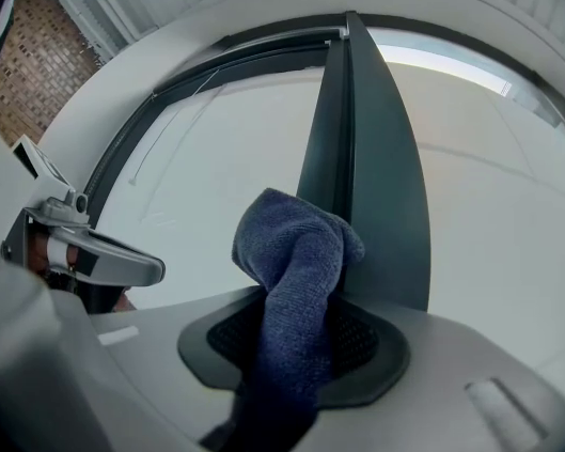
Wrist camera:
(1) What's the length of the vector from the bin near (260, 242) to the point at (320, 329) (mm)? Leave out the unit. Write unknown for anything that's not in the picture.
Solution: unknown
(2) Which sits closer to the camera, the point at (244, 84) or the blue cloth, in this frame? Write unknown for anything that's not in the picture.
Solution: blue cloth
